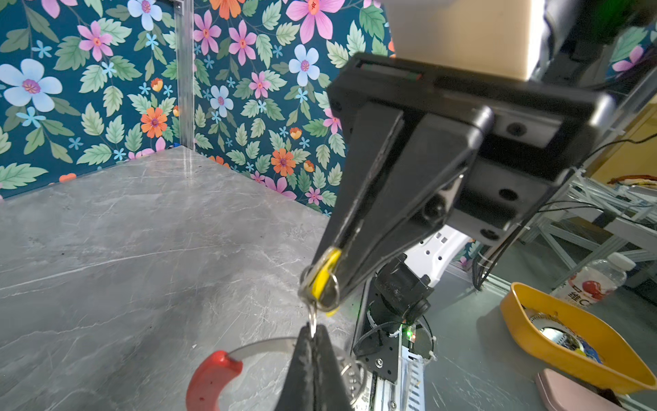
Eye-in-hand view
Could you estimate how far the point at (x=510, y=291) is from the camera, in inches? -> roughly 21.7 inches
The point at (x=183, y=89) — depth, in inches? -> roughly 28.8 inches
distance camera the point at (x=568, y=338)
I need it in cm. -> roughly 53.4 centimeters
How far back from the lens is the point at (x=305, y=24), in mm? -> roughly 562 millimeters
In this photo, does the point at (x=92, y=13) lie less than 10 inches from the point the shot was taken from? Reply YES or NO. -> NO
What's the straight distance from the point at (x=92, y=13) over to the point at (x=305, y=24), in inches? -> roughly 17.8 inches
